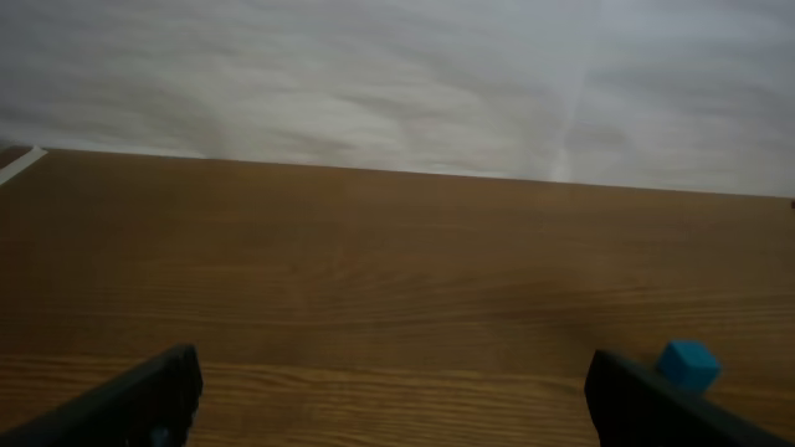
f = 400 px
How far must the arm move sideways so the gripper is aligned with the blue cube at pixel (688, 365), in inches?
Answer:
8.4 to the right
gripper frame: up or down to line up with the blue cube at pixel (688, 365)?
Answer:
down
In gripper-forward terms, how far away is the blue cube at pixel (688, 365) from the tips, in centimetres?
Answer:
16.3
